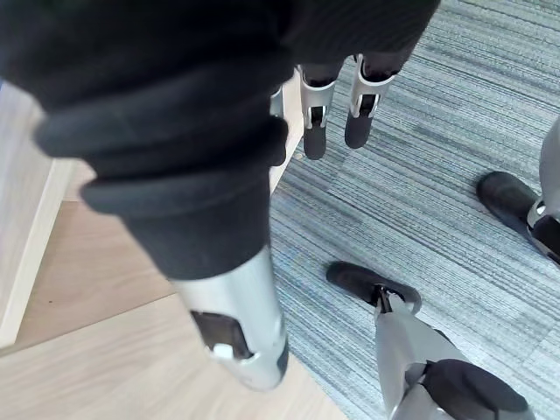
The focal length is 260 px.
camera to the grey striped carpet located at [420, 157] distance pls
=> I'd say 53.3 cm.
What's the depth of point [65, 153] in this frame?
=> Its depth is about 4.5 cm.
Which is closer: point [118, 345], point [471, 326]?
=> Point [118, 345] is the nearer one.
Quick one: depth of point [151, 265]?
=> Looks like 52.8 cm.
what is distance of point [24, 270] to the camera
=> Roughly 25.9 cm from the viewpoint.
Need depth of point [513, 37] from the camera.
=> About 47.6 cm.
